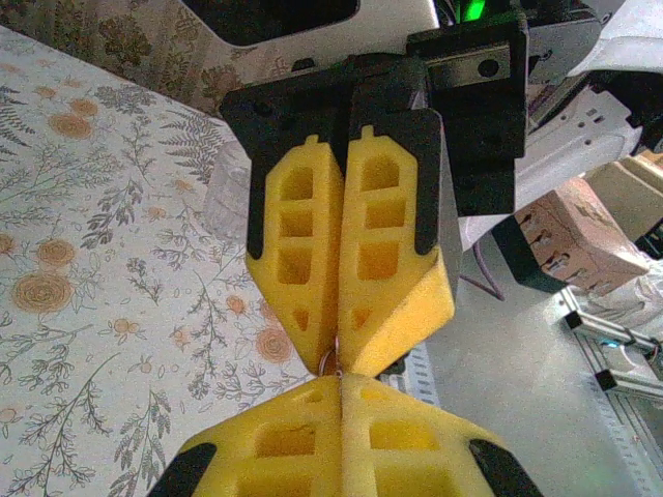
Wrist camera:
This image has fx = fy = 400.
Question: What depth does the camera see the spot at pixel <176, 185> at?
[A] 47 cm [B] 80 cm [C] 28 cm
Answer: A

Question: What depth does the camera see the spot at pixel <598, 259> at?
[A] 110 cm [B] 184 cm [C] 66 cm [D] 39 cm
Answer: C

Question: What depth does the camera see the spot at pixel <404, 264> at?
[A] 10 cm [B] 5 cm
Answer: A

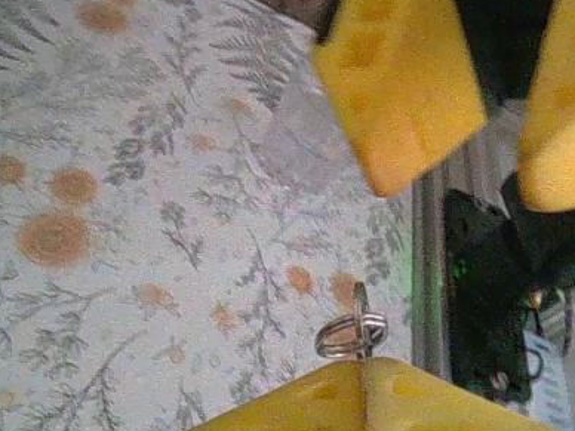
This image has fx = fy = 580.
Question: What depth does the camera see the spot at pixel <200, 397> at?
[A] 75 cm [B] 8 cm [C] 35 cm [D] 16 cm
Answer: C

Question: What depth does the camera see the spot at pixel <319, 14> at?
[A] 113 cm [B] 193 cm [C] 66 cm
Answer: C

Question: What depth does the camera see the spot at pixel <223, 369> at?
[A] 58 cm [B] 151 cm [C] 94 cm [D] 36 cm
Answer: D

